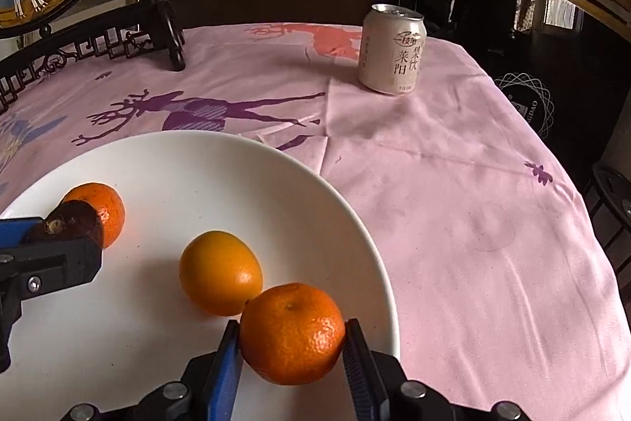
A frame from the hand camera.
At what distance from the camera does the oval white ceramic plate appear?
A. 9.0 cm
B. 14.3 cm
Answer:
B
Does the width of the mandarin located at column 292, row 327 exceed 8 cm?
A. No
B. Yes
Answer:
A
Quick one: depth of the drink can?
A. 80.8 cm
B. 44.8 cm
C. 24.8 cm
D. 13.7 cm
Answer:
C
